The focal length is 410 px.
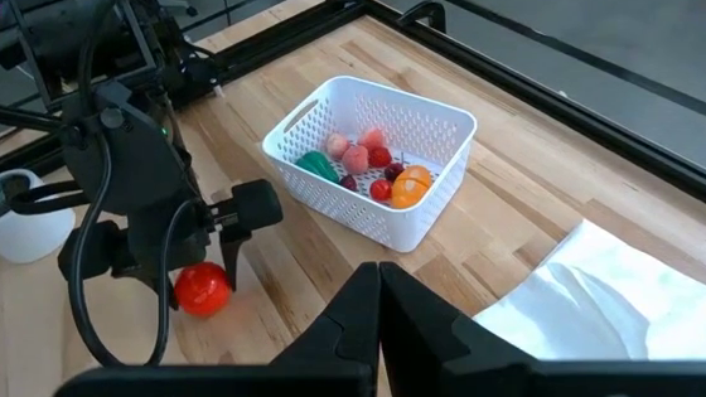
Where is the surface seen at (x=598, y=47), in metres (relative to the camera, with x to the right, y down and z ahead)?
(1.227, -0.757, 2.081)

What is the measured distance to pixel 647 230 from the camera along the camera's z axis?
405 millimetres

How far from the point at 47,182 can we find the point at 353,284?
680 mm

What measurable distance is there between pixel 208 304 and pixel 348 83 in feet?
0.976

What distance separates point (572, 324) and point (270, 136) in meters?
0.339

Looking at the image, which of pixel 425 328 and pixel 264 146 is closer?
pixel 425 328

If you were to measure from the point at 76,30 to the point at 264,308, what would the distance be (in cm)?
28.3

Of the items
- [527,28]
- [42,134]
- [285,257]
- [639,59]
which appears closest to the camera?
[285,257]

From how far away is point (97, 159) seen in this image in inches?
9.32

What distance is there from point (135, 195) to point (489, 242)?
0.328 m

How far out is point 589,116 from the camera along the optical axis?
498 millimetres

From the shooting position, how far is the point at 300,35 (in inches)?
28.70

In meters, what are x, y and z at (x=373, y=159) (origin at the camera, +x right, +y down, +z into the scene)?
(0.025, -0.047, 0.496)

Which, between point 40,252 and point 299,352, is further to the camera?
point 40,252

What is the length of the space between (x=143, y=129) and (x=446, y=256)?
11.92 inches

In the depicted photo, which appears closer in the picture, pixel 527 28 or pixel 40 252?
pixel 40 252

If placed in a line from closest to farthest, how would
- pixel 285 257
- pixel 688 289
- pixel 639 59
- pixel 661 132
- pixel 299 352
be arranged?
pixel 299 352 < pixel 688 289 < pixel 285 257 < pixel 661 132 < pixel 639 59

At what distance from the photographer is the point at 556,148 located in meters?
0.491

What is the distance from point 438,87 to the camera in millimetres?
599

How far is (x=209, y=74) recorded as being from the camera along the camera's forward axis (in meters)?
0.666

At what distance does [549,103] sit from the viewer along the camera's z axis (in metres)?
0.525

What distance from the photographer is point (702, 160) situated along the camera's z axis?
154.5 cm

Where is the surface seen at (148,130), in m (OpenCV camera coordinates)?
(-0.121, -0.040, 0.239)
